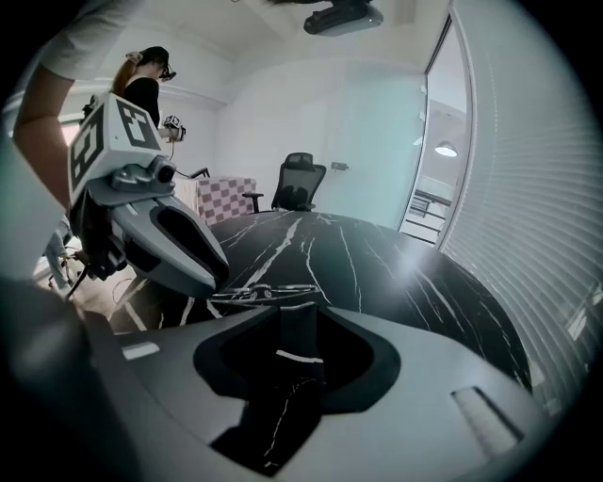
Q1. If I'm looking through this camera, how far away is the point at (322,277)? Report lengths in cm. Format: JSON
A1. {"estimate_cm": 23.5}

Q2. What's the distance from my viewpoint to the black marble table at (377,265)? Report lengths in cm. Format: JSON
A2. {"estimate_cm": 28.4}

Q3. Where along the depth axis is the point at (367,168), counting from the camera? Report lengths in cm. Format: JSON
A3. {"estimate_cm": 135.3}

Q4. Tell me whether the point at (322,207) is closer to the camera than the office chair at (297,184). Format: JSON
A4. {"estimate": false}

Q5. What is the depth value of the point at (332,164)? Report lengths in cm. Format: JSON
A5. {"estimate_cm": 147.8}

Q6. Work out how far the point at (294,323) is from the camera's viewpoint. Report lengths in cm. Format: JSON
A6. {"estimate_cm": 15.2}

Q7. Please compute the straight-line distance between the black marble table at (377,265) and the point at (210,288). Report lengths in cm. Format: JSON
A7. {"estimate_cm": 30.3}

